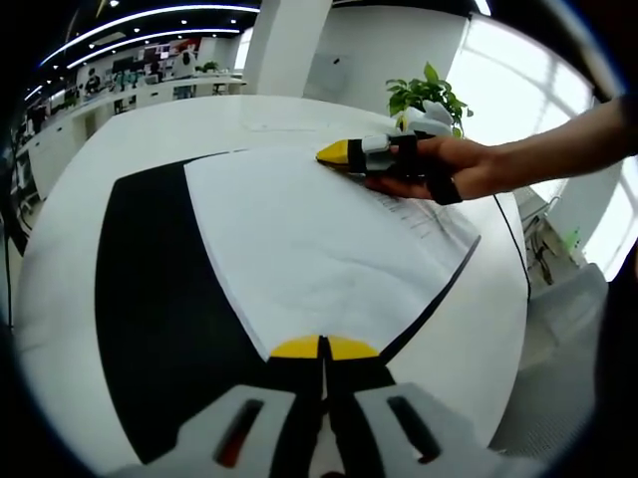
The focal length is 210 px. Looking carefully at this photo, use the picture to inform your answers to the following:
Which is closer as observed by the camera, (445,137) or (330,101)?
(445,137)

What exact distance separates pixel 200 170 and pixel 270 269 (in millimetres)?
175

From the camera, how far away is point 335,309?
5.46 inches

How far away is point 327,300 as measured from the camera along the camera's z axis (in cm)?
14.2

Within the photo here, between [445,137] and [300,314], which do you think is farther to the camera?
[445,137]

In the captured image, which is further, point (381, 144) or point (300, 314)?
point (381, 144)

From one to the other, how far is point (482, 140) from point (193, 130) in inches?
100.62

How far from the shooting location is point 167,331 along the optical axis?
0.317 ft

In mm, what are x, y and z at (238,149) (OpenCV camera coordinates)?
(-130, -141, 292)

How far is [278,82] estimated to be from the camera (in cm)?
216.1

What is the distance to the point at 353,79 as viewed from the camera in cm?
235.5

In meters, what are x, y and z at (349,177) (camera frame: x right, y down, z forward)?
(0.038, -0.085, 0.282)

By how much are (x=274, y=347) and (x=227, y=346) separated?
0.095ft

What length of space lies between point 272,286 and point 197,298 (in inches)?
2.13

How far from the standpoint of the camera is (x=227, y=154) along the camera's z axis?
267 mm

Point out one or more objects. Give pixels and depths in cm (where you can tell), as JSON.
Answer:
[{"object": "potted plant", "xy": [424, 95], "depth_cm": 64.8}, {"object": "white column", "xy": [290, 45]}]

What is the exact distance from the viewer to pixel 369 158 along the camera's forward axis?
0.765ft

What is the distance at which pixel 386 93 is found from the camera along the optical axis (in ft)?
7.107
